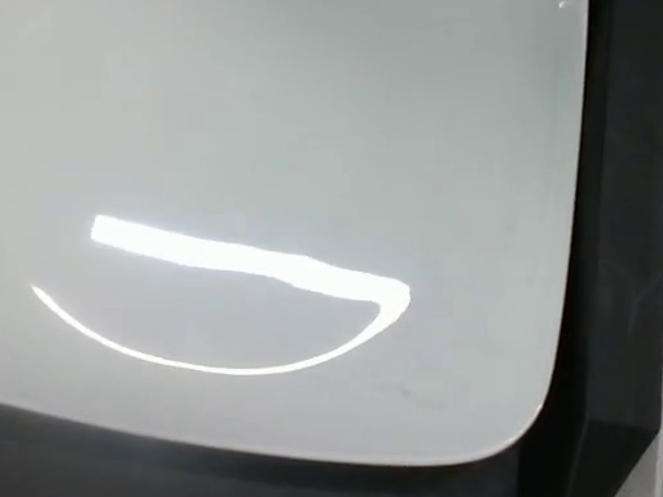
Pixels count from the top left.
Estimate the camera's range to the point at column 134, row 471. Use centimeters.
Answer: It's 38 centimeters away.
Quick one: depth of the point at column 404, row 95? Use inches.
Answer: Close to 16 inches.
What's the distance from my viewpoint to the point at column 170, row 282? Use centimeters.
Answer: Roughly 39 centimeters.
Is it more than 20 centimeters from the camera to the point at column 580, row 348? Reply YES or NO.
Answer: YES
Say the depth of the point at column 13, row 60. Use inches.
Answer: Close to 16 inches.
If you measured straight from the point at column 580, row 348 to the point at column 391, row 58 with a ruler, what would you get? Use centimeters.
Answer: Somewhere around 12 centimeters.
